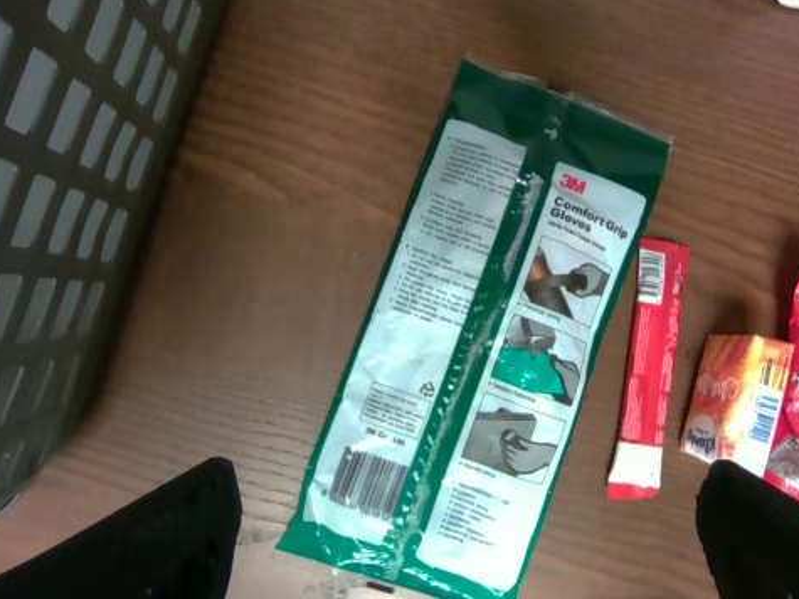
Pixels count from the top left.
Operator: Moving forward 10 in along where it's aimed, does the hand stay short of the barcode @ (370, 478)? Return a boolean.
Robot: False
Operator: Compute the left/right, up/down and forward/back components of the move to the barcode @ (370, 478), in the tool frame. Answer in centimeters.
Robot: 5.1 cm to the left, then 14.9 cm down, then 15.4 cm forward.
